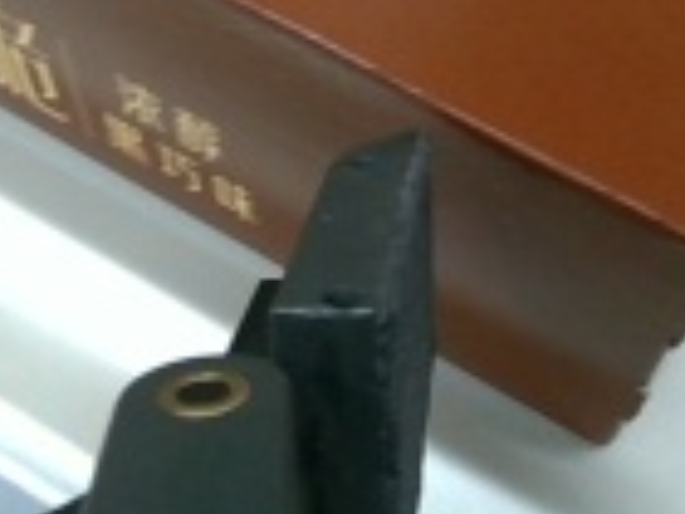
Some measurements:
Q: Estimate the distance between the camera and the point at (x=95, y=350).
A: 148 mm
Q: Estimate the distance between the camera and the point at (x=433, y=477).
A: 139 mm
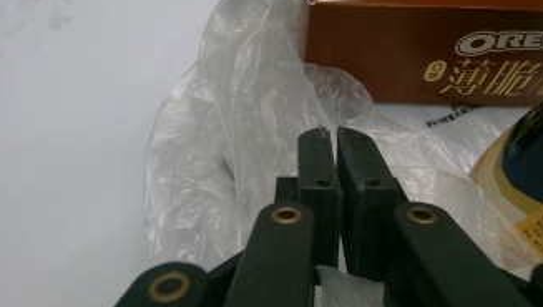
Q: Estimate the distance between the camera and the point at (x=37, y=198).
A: 147 mm
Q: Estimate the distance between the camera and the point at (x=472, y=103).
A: 163 mm
